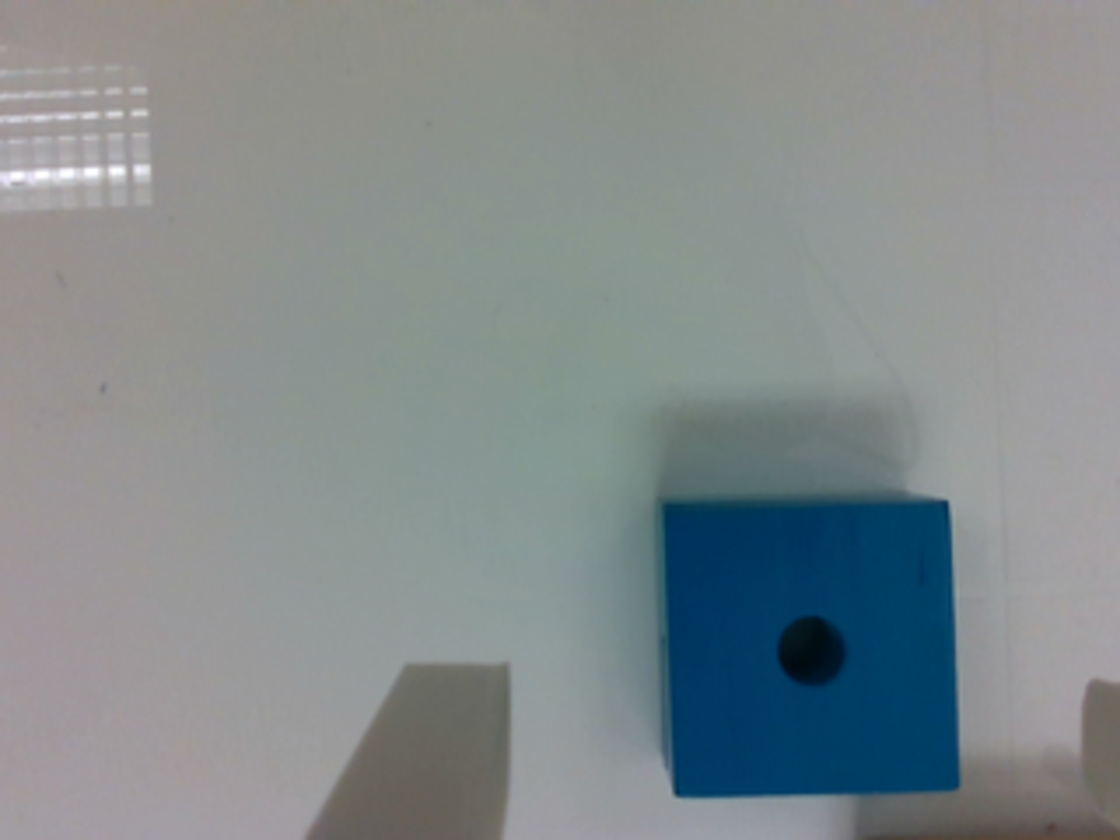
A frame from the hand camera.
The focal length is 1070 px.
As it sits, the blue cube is 28 millimetres tall.
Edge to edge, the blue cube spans 68 millimetres.
